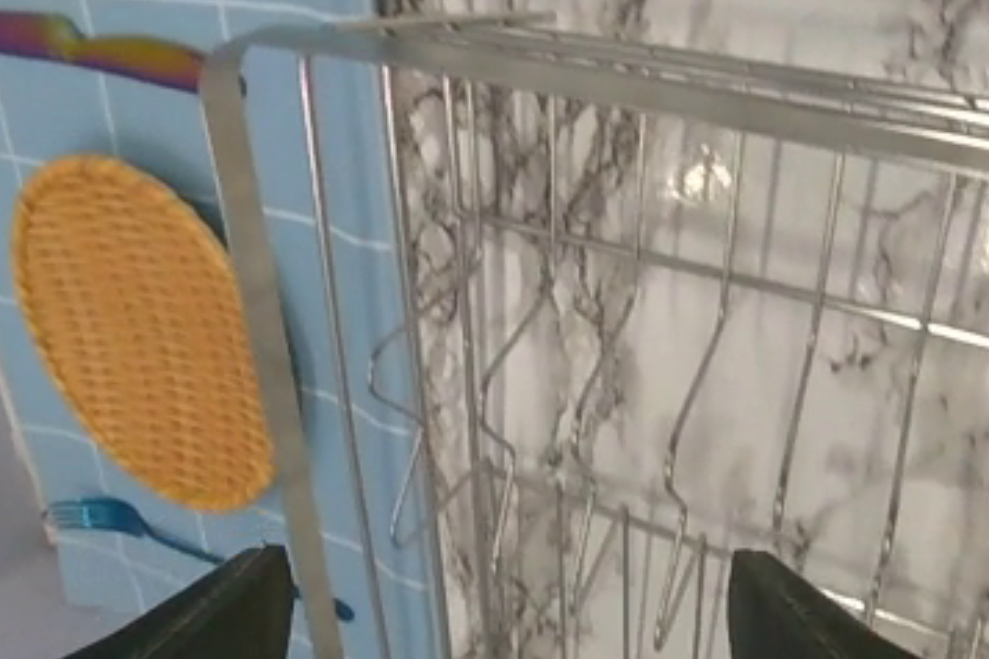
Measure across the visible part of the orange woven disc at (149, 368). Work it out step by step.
Real size: about 17.5 cm
Endpoints: (86, 157), (190, 505)
Size in pixels = sqrt((190 - 86)^2 + (505 - 157)^2) = 363 px
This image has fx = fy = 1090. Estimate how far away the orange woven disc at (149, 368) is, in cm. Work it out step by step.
Depth = focal length * real size / size in pixels = 1090 * 17.5 / 363 = 52.5 cm
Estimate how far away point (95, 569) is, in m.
0.672
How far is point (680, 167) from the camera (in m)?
0.344
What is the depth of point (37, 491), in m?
0.728
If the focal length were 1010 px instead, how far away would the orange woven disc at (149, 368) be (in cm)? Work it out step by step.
Depth = focal length * real size / size in pixels = 1010 * 17.5 / 363 = 48.7 cm
